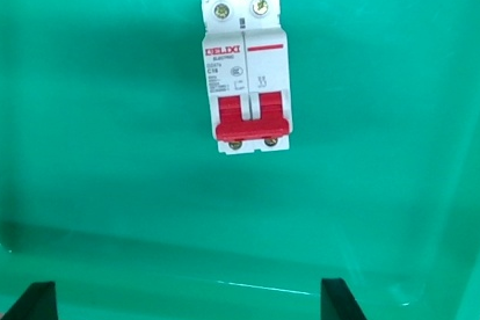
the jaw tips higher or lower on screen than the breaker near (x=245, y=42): lower
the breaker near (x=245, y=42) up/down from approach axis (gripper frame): 3.6 in up
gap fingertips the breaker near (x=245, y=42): 3.9 in
